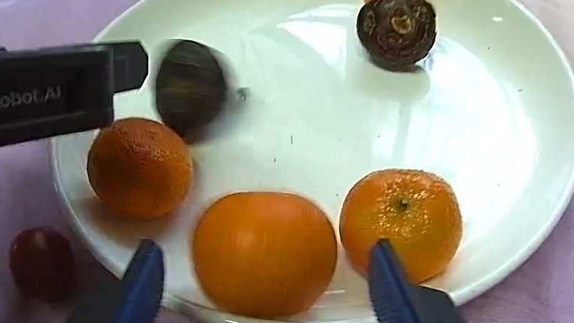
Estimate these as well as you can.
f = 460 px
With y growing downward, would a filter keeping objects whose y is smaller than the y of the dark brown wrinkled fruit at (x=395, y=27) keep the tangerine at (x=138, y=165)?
No
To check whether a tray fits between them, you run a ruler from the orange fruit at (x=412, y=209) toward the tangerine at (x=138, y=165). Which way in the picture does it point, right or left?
Left
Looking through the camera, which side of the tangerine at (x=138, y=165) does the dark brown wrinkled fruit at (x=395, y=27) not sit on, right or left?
Left
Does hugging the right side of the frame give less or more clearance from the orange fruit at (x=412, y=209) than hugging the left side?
Less
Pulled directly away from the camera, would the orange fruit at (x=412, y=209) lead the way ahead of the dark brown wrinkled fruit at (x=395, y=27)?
No
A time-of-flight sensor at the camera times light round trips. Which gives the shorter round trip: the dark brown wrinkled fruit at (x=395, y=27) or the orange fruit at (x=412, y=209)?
The orange fruit
